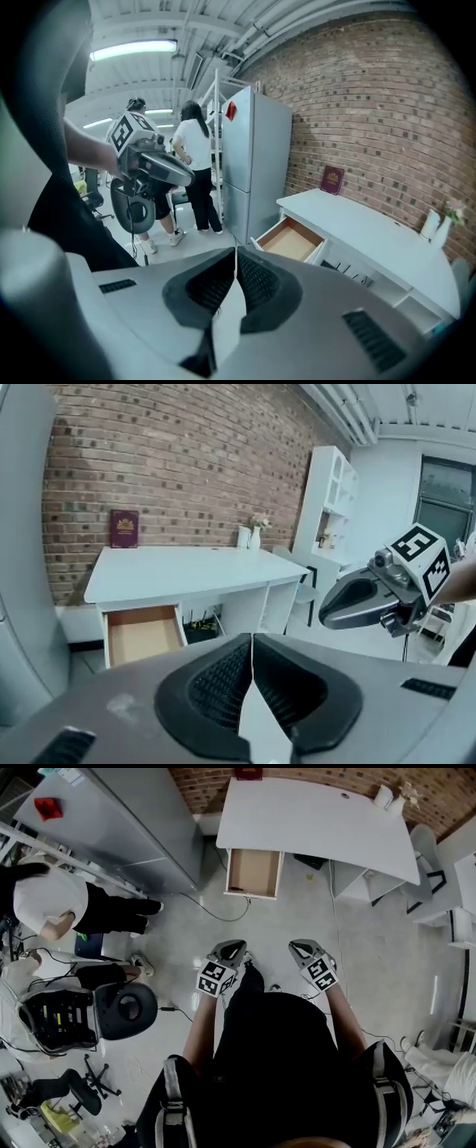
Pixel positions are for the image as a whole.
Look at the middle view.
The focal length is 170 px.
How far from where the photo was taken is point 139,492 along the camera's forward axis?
2.833 feet

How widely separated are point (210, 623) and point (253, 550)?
2.398 feet

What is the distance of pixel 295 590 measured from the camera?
1175 mm

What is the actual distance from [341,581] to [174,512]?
3.524ft

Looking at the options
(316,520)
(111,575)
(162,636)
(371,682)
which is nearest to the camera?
(371,682)

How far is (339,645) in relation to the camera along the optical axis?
4.617ft

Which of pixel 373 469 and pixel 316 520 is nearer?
pixel 316 520

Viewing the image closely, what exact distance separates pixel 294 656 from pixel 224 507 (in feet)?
4.231

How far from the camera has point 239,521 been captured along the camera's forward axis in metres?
1.363

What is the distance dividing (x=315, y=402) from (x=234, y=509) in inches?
67.54

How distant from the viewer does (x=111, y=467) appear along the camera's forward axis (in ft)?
2.342

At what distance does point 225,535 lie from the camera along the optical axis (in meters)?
1.348

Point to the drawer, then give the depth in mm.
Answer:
(141,633), 677 mm

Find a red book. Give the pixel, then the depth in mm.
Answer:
(123, 529), 862 mm

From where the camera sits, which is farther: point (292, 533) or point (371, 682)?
point (292, 533)

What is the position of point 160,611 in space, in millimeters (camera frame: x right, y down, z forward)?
(-348, 172, 730)

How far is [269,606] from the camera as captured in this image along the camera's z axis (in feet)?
4.440

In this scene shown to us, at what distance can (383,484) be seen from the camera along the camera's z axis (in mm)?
1735

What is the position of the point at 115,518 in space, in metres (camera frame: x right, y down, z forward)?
(-0.702, -0.293, 0.811)
